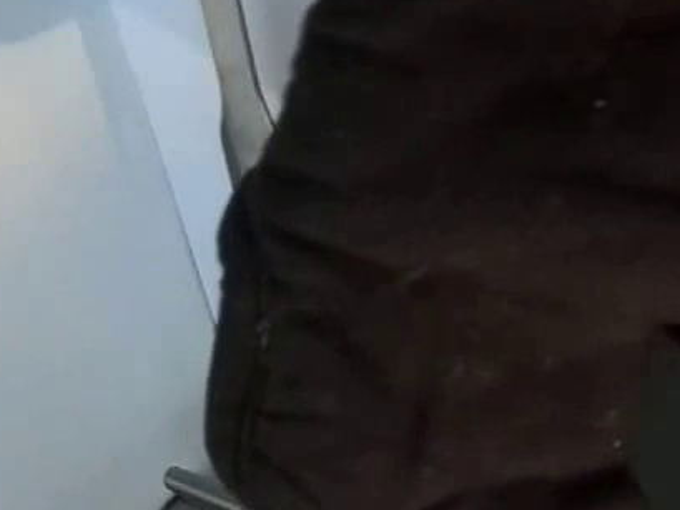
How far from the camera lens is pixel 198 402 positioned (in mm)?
500

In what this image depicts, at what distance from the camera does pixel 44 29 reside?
1.299 ft

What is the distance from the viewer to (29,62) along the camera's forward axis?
395 millimetres

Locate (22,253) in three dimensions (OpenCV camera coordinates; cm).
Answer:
(-10.8, 0.0, 40.8)

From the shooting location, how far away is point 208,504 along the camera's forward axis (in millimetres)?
488

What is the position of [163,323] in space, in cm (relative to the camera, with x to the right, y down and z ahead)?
(-6.8, 2.7, 47.2)

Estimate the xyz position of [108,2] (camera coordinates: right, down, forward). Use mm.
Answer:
(-79, -88, 416)

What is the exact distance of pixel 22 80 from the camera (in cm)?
39.3

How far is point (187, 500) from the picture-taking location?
498 mm

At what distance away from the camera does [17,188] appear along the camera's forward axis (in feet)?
1.312

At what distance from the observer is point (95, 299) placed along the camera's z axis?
0.440 meters

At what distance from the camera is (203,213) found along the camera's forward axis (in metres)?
0.456
